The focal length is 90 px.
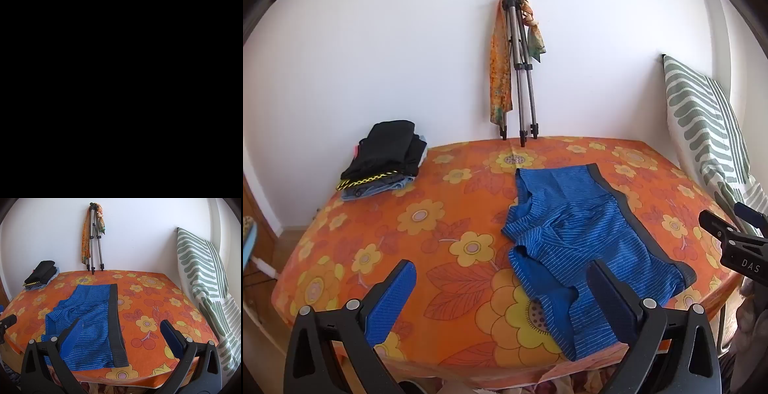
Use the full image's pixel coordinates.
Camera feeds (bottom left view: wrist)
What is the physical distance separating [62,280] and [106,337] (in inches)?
20.65

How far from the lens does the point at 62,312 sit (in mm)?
267

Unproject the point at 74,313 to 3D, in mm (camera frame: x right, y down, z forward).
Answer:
(-159, 68, 285)

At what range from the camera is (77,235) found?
1.719 feet

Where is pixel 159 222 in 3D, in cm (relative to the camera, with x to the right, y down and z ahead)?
(27.5, -51.1, 48.7)

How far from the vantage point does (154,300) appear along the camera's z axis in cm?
38.5

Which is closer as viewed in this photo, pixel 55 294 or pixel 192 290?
pixel 55 294

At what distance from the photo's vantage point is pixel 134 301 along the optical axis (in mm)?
375

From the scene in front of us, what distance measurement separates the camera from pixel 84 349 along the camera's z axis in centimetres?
17.9

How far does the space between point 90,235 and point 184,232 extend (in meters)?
0.660

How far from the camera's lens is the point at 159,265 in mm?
674

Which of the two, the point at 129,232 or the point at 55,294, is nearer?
the point at 55,294

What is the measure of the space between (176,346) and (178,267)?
59.5 cm

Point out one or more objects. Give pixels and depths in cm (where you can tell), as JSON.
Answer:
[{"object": "tripod", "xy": [91, 237], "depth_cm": 47.6}, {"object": "table", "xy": [165, 303], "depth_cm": 36.8}, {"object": "dark waistband", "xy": [115, 318], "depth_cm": 28.4}, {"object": "green-patterned pillow", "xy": [203, 270]}, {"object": "scarf", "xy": [85, 243], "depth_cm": 53.4}]

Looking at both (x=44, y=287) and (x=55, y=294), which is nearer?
(x=55, y=294)

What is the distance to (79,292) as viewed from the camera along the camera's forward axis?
405 millimetres

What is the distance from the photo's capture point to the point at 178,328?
25.2 cm

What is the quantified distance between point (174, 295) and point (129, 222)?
547 millimetres
